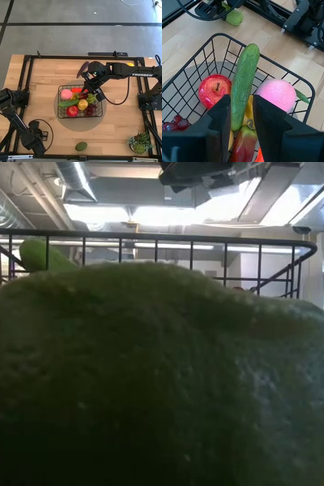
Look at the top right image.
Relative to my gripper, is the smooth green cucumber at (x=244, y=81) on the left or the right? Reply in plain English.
From what I can see, right.
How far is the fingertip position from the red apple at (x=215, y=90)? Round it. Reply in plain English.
Around 0.19 metres to the red apple at (x=215, y=90).
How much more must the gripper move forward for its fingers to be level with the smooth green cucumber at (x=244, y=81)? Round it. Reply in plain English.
About 0.15 metres along the axis.
